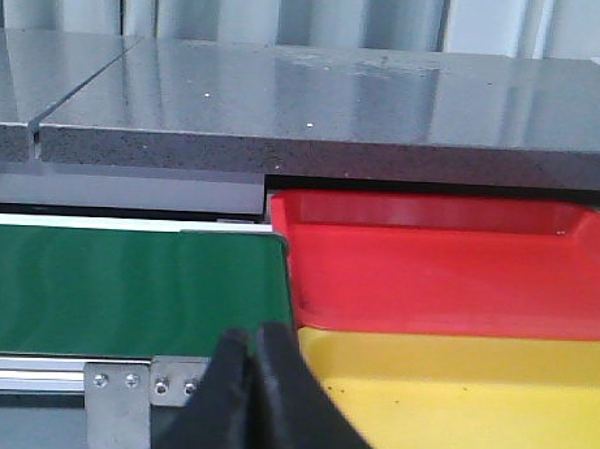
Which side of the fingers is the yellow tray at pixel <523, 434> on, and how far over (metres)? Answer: Just about 0.157m right.
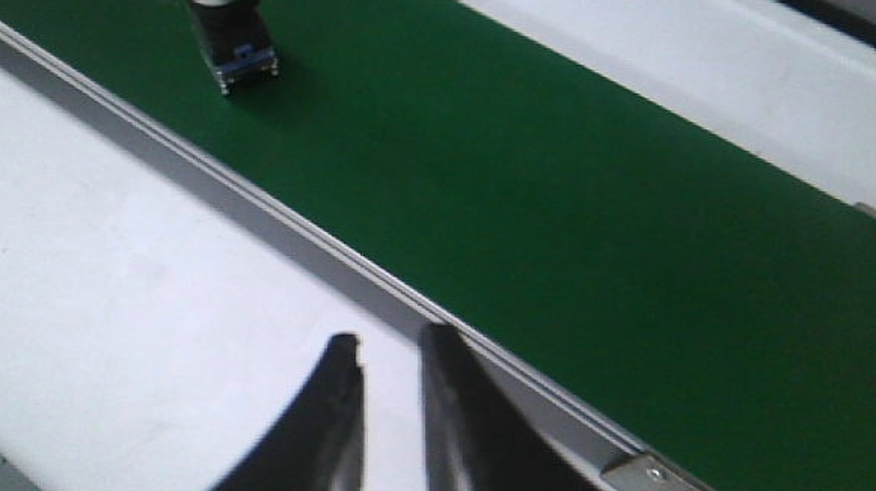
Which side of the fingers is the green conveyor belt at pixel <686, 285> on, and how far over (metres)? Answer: Just about 0.122m right.
